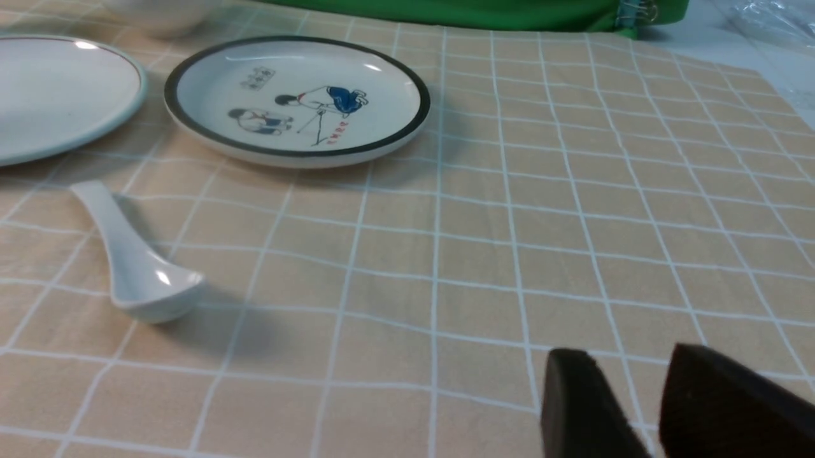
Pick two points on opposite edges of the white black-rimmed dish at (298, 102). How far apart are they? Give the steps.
Actual size ~ 18.7 cm
Edges: (165, 98), (429, 105)
Apparent size = sqrt((429 - 165)**2 + (105 - 98)**2) = 264 px
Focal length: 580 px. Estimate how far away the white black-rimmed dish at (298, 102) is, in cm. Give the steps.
Depth = focal length * actual size / apparent size = 580 * 18.7 / 264 = 41.1 cm
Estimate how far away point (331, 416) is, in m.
0.256
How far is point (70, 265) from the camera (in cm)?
30.4
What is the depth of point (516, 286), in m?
0.334
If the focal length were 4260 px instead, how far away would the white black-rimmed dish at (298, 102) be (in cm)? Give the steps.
Depth = focal length * actual size / apparent size = 4260 * 18.7 / 264 = 301.8 cm
